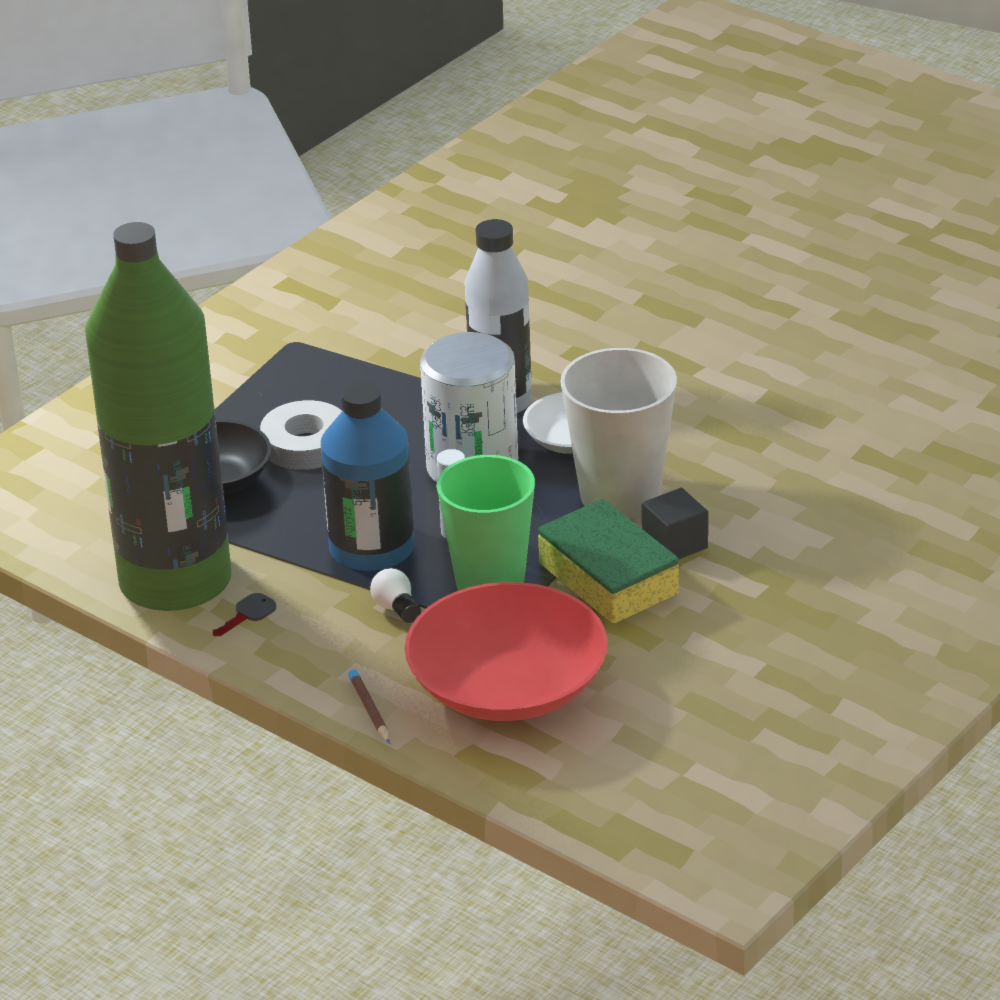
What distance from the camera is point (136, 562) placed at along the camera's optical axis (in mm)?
2423

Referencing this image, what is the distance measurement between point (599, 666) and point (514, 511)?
14.4 cm

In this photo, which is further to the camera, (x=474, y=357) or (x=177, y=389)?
(x=474, y=357)

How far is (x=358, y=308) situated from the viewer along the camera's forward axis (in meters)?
2.778

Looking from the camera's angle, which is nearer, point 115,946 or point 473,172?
point 473,172

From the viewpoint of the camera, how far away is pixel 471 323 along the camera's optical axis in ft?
8.509

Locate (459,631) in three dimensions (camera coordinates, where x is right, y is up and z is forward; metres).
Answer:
(-0.030, -0.098, 2.383)

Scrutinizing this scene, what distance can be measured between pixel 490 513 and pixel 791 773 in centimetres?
30.0

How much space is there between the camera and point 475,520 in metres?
2.373

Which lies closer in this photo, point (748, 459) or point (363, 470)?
point (363, 470)

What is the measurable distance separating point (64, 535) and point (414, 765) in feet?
1.325

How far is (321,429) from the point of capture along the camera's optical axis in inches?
102.13

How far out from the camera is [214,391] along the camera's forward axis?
268.2 cm

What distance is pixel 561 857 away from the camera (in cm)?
220.7

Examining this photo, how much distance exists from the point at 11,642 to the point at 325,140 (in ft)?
4.079

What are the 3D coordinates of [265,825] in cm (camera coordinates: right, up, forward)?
(-26.4, -36.6, 359.3)

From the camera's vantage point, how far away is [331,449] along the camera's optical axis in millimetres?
2422

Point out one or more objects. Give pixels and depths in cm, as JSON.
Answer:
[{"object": "pencil", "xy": [368, 703], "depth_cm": 233.4}, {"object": "sponge", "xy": [608, 560], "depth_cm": 241.3}]
